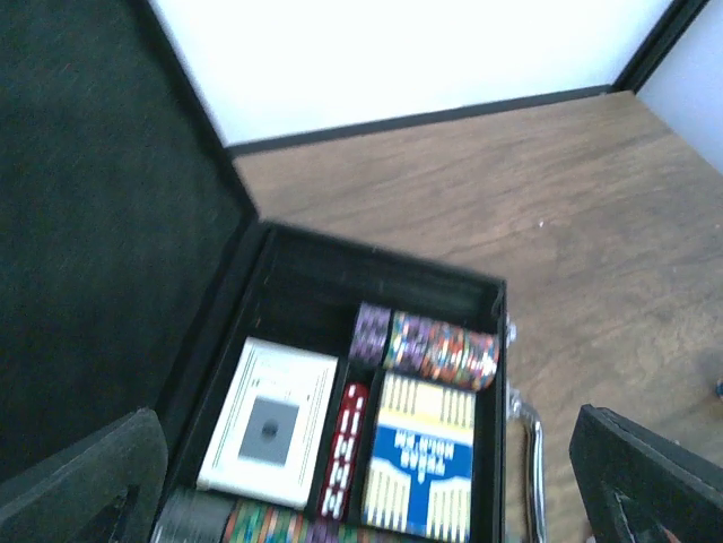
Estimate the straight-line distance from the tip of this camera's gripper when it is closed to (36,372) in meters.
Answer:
0.171

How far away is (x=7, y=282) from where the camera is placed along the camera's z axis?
6.82 inches

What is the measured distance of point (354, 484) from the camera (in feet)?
0.889

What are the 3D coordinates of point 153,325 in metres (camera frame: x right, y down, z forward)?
(-0.125, 0.029, 0.259)

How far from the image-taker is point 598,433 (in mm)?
84

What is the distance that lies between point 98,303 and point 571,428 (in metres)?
0.331

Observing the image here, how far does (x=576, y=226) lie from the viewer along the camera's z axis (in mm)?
460

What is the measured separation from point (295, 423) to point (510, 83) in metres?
0.492

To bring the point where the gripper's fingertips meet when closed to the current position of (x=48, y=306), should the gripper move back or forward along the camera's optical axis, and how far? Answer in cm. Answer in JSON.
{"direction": "forward", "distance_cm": 9.7}

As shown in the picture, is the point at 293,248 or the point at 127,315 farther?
the point at 293,248

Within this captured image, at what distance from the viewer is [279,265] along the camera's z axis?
35.4 centimetres

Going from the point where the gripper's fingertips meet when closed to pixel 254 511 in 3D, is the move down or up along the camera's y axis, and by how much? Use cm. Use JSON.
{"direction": "down", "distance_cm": 9.4}

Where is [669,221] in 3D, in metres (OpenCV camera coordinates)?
(0.341, -0.061, 0.492)

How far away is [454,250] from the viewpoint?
41.5 cm

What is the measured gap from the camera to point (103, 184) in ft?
0.705

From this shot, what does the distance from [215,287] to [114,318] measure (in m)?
0.081

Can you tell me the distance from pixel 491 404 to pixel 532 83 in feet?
1.514

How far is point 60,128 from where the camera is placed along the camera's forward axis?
189mm

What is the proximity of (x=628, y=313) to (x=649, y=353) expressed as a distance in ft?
0.130

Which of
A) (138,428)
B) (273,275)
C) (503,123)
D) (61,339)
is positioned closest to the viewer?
(138,428)

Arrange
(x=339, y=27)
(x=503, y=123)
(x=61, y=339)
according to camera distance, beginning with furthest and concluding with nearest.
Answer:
(x=503, y=123)
(x=339, y=27)
(x=61, y=339)

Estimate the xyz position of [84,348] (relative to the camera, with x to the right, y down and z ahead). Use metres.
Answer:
(-0.137, 0.036, 0.212)

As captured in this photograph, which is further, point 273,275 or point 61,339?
point 273,275

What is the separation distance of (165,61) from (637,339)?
42.6cm

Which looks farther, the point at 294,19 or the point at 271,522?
the point at 294,19

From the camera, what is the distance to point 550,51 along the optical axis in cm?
54.5

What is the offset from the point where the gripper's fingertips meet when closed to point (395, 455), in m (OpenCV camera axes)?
(0.018, 0.078, 0.183)
